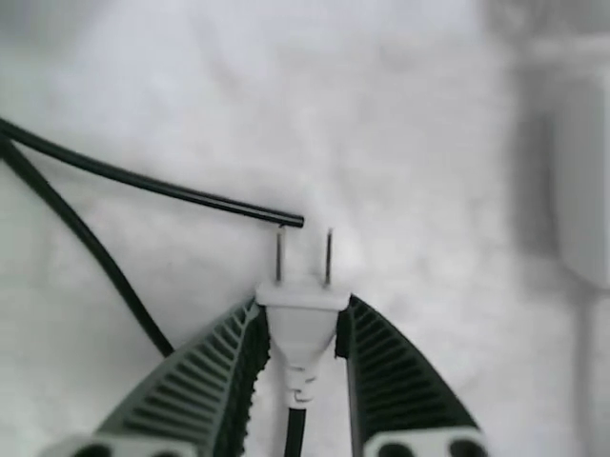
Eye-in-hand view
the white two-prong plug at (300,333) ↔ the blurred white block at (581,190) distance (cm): 8
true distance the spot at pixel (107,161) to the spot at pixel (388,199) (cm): 7
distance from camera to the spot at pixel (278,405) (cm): 14
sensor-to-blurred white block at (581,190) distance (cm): 10
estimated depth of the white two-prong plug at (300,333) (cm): 12
